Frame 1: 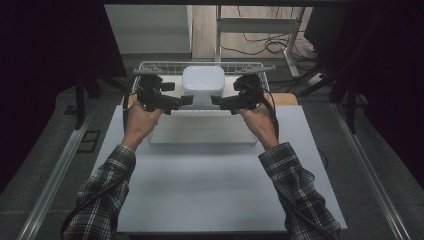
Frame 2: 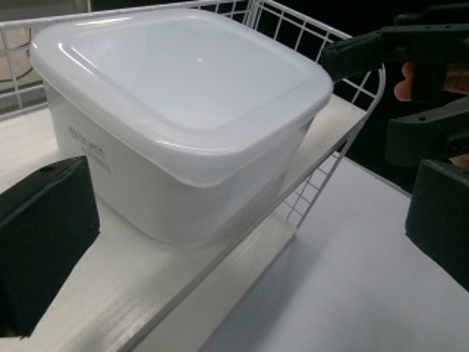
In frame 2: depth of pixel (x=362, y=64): 21.5 centimetres
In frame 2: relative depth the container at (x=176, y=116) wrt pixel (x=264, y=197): -7.0 centimetres
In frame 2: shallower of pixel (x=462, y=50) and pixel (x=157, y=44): pixel (x=157, y=44)
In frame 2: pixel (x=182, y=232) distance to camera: 14.1 centimetres
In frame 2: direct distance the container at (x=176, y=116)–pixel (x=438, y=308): 44.9 centimetres
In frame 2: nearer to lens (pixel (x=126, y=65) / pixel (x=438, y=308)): pixel (x=126, y=65)
